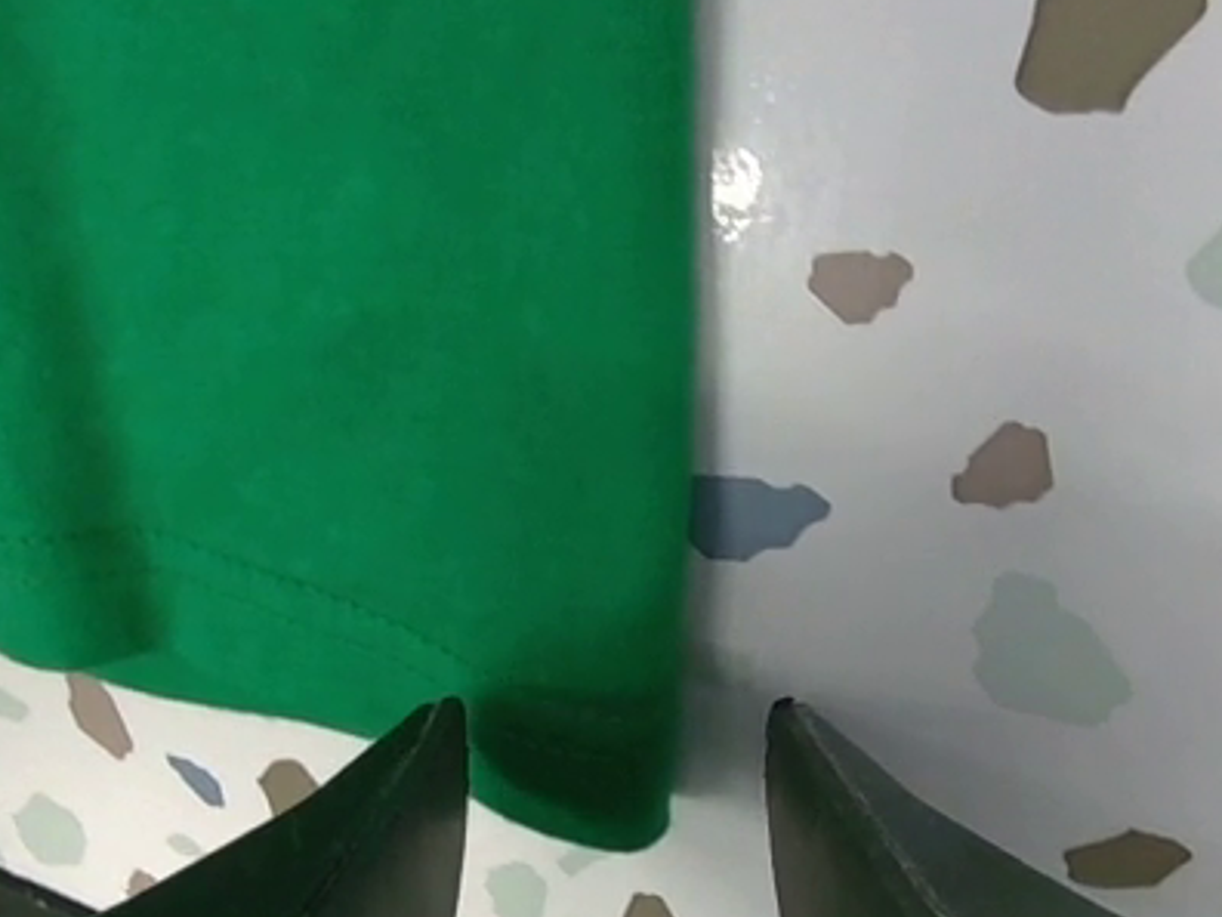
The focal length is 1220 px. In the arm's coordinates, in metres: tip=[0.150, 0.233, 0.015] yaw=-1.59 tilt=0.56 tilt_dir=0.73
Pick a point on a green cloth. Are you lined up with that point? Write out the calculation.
Green cloth: pixel (152, 236)
Spot straight below the gripper: (620, 726)
Error right in the picture ≈ -0.062 m
Error up in the picture ≈ 0.055 m
Picture right, in the arm's axes = (cos(yaw), sin(yaw)) = (cos(-1.59), sin(-1.59)) = (-0.019, -1.000)
Picture up, in the arm's axes = (-sin(yaw), cos(yaw)) = (1.000, -0.019)
Move = error right × picture right + error up × picture up = -0.062 × (-0.019, -1.000) + 0.055 × (1.000, -0.019) = (0.056, 0.061) m
Goal = tip + move = (0.150, 0.233) + (0.056, 0.061) = (0.206, 0.294) m
Length of the move = √(0.056² + 0.061²) = 0.083 m
Lined up (within 0.02 m)? 0.083 ≥ 0.02, so no
